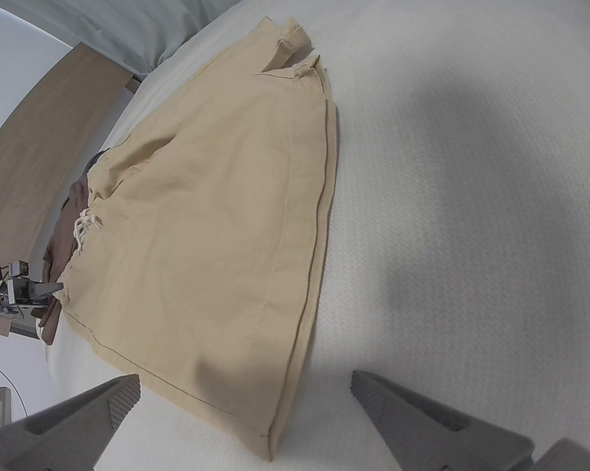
What's the distance from my viewpoint to the point at <396, 142> in millimetres?

106

Tell me the distance from the viewpoint to the point at <320, 124>. (Unit: millimetres)

129

Estimate how far from the lens the point at <401, 144> is. (Unit: millimetres)

105

Out of the point at <311, 332> and the point at <407, 380>, which is closer in?

point at <407, 380>

Let me know the depth of the point at <85, 119>. (Unit: millimetres)

779

What's the distance from my viewpoint to the point at <170, 300> in millimetres?

135

